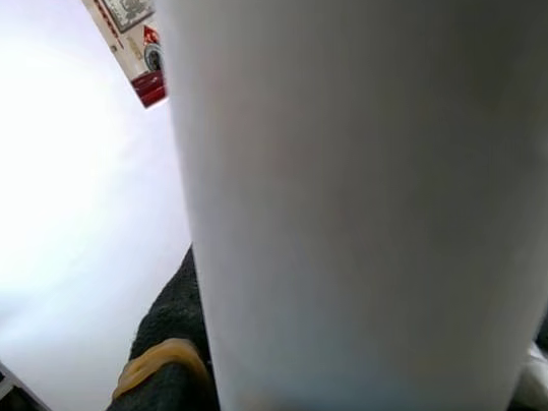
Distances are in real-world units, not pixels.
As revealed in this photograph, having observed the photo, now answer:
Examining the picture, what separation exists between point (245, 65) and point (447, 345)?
0.04 metres

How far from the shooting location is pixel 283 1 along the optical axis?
3.9 centimetres

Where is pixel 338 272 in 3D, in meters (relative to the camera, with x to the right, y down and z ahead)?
(0.008, 0.008, 0.049)

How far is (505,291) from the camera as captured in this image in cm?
5.2

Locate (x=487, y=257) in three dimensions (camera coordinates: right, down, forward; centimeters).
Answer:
(2.6, 0.6, 4.8)

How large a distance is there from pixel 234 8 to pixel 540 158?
37 mm

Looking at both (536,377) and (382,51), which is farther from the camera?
(536,377)

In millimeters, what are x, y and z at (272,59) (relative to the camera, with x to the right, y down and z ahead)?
(0, -15, 41)

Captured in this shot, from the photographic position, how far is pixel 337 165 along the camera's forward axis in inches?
1.71

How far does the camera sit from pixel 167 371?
0.203 feet

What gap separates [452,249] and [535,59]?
22 mm

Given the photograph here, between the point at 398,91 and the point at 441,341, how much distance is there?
0.03 m

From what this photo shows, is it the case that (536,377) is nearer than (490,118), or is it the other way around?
(490,118)

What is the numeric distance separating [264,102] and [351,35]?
11 mm

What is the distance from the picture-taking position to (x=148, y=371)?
62 millimetres

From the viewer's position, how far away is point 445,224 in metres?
0.04

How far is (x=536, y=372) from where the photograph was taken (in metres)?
0.06

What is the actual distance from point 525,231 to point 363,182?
2.1cm

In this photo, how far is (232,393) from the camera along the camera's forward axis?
6.1 cm

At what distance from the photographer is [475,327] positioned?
5.4cm

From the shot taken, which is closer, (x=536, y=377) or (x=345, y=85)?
(x=345, y=85)
